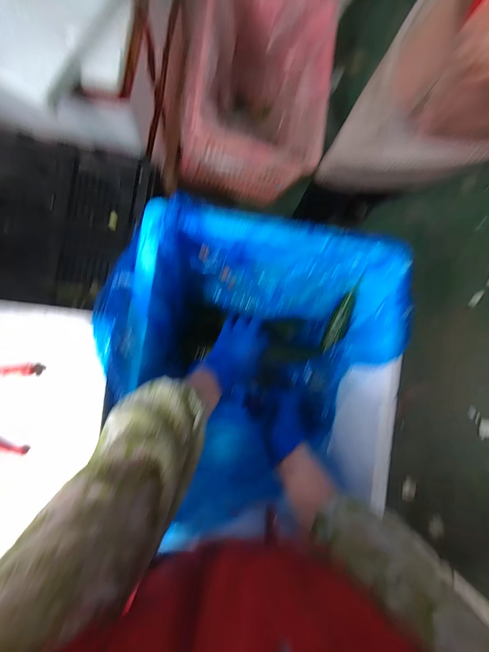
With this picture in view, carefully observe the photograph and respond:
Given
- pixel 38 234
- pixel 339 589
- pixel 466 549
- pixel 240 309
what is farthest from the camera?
pixel 466 549

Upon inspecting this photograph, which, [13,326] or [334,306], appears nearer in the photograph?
[13,326]

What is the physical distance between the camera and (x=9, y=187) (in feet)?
2.06

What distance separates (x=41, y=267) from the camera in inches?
25.41

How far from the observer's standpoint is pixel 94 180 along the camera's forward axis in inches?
25.32

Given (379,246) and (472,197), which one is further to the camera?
(472,197)

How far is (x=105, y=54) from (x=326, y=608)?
2.955ft

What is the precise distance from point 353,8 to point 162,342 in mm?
1473

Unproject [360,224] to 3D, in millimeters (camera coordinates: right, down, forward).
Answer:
(520, -457, 1299)

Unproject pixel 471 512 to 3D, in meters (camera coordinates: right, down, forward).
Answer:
(0.995, 0.819, 1.267)

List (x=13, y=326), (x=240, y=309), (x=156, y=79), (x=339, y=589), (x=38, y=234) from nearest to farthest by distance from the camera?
(x=339, y=589), (x=13, y=326), (x=240, y=309), (x=38, y=234), (x=156, y=79)

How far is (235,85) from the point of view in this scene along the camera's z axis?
115.5cm

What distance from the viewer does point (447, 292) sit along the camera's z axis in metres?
1.31

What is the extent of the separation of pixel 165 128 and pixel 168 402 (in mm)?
1039

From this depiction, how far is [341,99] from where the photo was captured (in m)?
1.28

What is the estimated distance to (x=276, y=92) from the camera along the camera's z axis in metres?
1.19

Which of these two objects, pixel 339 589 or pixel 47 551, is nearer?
pixel 47 551

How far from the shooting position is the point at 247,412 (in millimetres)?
552

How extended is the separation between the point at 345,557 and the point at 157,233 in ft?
1.39

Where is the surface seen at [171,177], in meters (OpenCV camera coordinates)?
(-0.279, -0.565, 1.096)

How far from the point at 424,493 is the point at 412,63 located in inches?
58.34

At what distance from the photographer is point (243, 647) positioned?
0.17m

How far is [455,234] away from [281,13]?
110.6cm
